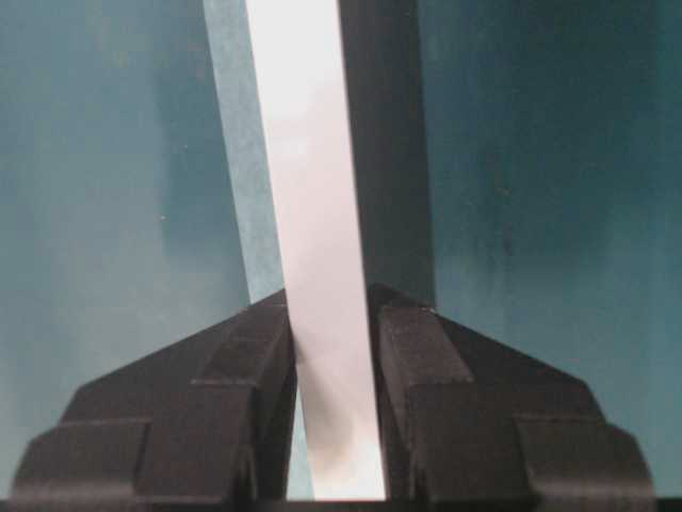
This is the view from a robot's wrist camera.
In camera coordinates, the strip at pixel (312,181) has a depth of 12.1 cm.
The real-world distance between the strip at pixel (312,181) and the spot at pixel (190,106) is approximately 6.1 cm.
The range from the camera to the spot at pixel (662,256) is 17.8 cm.
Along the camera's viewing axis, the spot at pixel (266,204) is 17.6 cm out.
